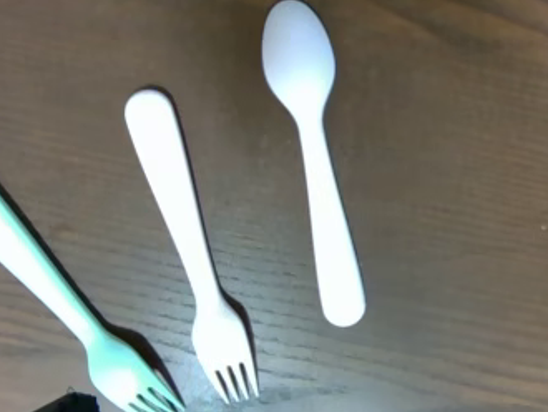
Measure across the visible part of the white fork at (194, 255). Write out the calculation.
Real span: about 15.9 cm
Opposite edges: (145, 91), (238, 399)
Span in the image = sqrt((238 - 145)^2 + (399 - 91)^2) = 322 px
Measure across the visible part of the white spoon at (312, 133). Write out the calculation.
Real span: about 16.2 cm
Opposite edges: (286, 0), (350, 324)
Span in the image = sqrt((350 - 286)^2 + (324 - 0)^2) = 330 px
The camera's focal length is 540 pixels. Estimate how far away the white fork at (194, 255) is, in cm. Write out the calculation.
Distance from the camera = focal length * real span / span in the image = 540 * 15.9 / 322 = 26.7 cm
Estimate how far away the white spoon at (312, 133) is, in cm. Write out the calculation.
Distance from the camera = focal length * real span / span in the image = 540 * 16.2 / 330 = 26.5 cm
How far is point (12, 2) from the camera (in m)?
0.243
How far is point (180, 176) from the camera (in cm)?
26.0
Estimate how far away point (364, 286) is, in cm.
28.0
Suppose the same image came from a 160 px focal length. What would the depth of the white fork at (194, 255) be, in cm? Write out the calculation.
Distance from the camera = focal length * real span / span in the image = 160 * 15.9 / 322 = 7.9 cm
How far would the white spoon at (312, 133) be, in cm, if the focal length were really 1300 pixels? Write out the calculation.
Distance from the camera = focal length * real span / span in the image = 1300 * 16.2 / 330 = 63.8 cm
